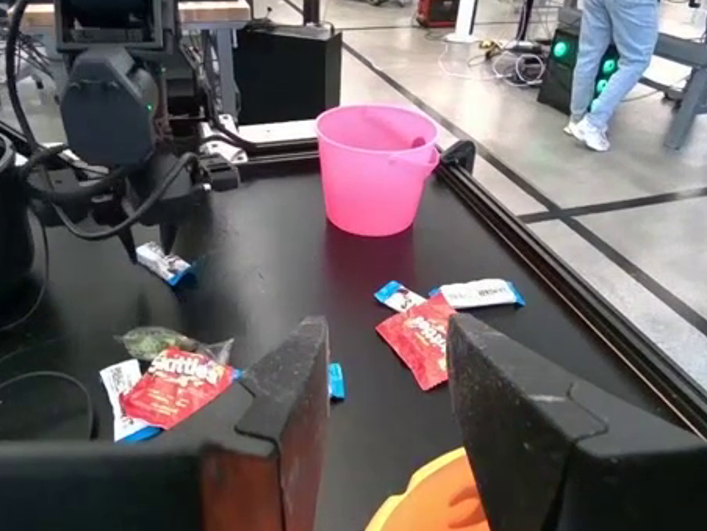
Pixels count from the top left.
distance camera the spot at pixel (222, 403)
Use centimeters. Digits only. 6.8
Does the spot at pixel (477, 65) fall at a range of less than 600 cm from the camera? yes
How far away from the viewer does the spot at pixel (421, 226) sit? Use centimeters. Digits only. 64.0
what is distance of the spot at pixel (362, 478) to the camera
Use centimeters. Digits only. 36.5
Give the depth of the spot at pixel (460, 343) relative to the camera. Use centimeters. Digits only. 9.7
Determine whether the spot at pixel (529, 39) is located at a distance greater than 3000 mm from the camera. yes
